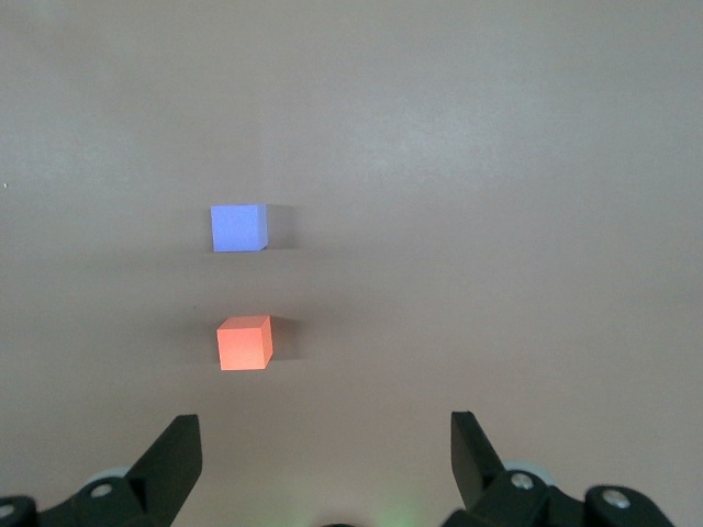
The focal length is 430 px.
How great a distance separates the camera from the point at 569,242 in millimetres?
611

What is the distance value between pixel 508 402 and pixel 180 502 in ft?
2.032

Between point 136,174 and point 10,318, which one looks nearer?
point 136,174

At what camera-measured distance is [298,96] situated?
578mm

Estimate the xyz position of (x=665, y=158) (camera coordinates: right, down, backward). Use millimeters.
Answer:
(434, -149, -587)

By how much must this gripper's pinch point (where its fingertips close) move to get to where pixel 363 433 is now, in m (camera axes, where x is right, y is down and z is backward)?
(0.025, 0.206, -0.508)

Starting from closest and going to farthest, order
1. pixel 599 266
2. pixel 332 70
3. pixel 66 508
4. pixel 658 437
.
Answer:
pixel 66 508 → pixel 332 70 → pixel 599 266 → pixel 658 437

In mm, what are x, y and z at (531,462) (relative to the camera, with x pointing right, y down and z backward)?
(284, 318, -677)

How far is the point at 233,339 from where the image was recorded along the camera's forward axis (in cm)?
58.2

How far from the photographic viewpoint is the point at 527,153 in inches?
23.17

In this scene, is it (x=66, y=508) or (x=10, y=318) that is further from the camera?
(x=10, y=318)

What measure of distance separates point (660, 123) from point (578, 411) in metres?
0.437

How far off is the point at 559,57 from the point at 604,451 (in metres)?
0.600

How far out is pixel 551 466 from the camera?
0.678 metres

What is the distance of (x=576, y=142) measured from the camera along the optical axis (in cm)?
58.5

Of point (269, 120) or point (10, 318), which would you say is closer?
point (269, 120)

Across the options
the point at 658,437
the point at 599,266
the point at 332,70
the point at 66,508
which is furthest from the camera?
the point at 658,437

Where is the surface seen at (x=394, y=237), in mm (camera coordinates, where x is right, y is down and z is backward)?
(58, -40, -613)

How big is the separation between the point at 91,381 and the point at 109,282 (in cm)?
16.6

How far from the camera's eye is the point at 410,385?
65.6 centimetres

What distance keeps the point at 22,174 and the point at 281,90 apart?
39.2cm

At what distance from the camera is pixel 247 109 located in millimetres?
583

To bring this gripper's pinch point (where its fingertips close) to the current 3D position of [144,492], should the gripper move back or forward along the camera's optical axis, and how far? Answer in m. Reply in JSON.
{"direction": "back", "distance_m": 0.051}

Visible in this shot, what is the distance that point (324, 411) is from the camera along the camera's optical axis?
66.5 centimetres

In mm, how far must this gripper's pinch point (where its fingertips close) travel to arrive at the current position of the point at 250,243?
423

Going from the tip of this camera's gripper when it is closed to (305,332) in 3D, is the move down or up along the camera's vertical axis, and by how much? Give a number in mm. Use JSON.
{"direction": "down", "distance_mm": 41}

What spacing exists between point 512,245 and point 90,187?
613 millimetres
